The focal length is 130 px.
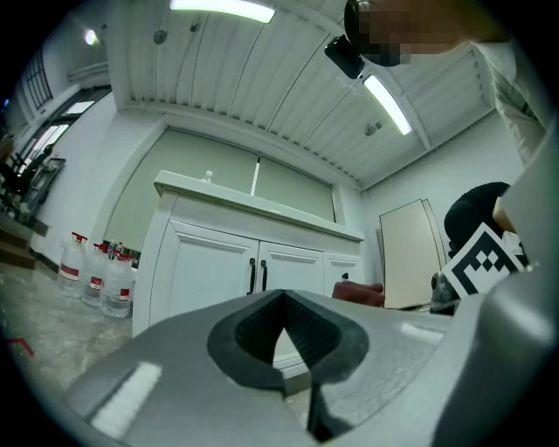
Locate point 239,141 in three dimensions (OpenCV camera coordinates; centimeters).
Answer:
(-72.4, -144.0, 201.7)

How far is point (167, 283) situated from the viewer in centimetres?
26.7

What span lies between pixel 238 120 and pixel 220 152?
658 millimetres

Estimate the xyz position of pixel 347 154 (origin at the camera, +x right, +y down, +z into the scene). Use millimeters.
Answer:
(1338, -1419, 2341)

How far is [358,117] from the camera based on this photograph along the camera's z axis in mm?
1610

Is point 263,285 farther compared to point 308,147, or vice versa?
point 308,147

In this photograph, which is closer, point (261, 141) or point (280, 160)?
point (261, 141)

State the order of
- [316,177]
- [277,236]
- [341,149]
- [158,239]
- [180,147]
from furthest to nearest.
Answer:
[316,177] > [341,149] > [180,147] > [277,236] > [158,239]

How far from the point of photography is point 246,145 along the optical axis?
6.840 ft

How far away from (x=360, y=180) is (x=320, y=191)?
1.29m

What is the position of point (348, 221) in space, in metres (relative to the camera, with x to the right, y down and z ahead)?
(1.300, -0.060, 2.376)

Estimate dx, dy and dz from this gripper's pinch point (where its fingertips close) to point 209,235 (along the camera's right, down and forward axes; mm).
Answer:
(-225, -21, 257)

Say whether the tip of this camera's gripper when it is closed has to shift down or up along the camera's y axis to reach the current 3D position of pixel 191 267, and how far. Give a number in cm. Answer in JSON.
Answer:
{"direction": "down", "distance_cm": 6.8}

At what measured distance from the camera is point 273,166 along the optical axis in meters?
2.26

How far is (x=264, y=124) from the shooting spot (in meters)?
1.94

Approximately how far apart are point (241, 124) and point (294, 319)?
101.79 inches

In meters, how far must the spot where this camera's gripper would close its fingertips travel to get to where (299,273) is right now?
0.39

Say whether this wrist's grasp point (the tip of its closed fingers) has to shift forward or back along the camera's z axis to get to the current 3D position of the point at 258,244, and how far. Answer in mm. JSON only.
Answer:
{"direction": "forward", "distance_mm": 332}

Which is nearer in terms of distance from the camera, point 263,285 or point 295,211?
point 263,285

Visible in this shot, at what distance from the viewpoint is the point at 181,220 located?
0.34 meters

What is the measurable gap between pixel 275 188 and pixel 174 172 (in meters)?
1.52

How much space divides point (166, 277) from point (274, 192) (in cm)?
192.2

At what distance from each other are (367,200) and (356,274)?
2901mm

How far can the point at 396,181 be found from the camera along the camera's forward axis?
2.29m

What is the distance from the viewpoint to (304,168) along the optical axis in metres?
2.50

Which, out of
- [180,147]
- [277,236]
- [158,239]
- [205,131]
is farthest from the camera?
[205,131]

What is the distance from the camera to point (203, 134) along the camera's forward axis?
1.79 meters
